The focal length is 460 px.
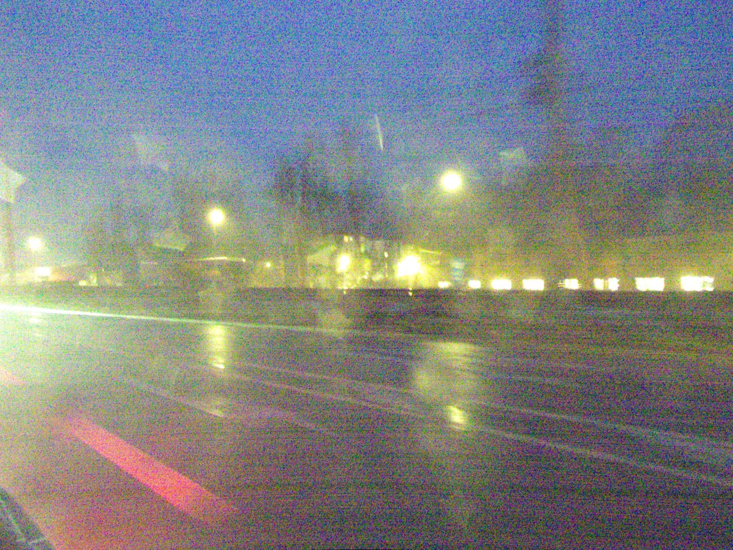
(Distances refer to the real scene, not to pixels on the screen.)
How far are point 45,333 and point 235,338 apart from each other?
6.87m

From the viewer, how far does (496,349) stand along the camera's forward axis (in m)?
10.6

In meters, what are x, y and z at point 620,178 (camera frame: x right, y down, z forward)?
(20.77, -7.72, 37.48)

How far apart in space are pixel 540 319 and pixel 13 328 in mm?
17658

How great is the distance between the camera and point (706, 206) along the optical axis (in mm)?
35967

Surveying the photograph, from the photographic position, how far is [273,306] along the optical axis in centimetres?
1923

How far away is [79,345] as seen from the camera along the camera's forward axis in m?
11.4

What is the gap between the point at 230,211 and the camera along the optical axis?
7258 cm

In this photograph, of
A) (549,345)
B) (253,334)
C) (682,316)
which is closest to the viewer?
(549,345)

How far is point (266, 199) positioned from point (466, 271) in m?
35.5

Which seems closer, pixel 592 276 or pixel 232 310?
pixel 232 310

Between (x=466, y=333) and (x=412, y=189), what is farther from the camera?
(x=412, y=189)

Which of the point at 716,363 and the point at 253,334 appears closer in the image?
the point at 716,363

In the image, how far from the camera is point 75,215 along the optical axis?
48430mm

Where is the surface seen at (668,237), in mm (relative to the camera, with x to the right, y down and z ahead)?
(36998, -4452, 56230)

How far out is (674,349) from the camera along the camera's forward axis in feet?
29.0

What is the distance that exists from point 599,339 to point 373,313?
673 cm

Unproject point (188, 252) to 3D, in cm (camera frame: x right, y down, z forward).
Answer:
(-3114, -386, 7972)

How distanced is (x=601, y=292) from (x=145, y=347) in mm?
16516

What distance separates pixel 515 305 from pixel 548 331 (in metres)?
3.91

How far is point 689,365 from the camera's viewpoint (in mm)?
8485

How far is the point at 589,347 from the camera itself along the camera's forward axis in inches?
378

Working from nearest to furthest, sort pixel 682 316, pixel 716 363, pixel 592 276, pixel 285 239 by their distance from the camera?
pixel 716 363, pixel 682 316, pixel 592 276, pixel 285 239
